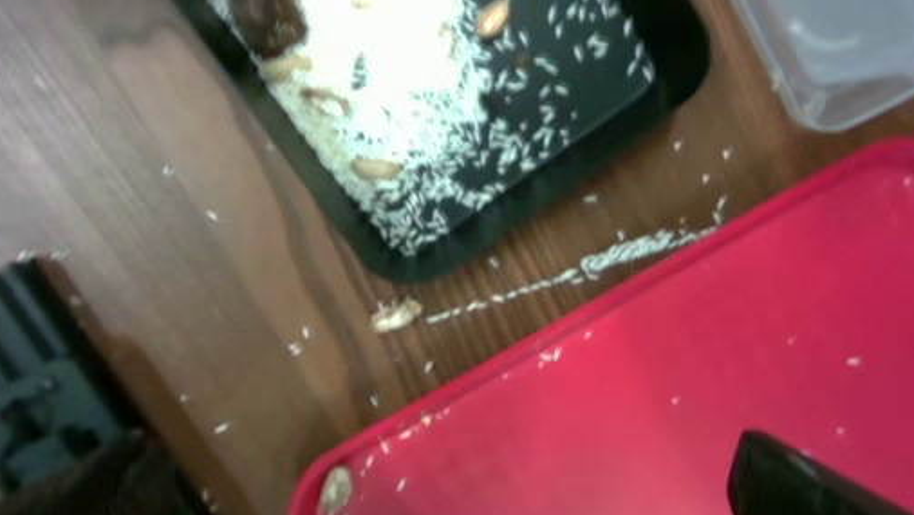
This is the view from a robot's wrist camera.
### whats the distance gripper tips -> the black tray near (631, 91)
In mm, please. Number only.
253

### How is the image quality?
Somewhat blurry, with an overexposed bright patch.

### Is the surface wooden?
Yes, the surface has a brown wood grain.

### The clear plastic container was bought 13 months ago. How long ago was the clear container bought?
It was bought 13 months ago.

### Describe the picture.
A black tray of small white grains and some brownish pieces sits on a wooden surface beside a red tray-like object and a clear plastic container, with grains scattered around.

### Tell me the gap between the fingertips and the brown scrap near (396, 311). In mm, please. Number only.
213

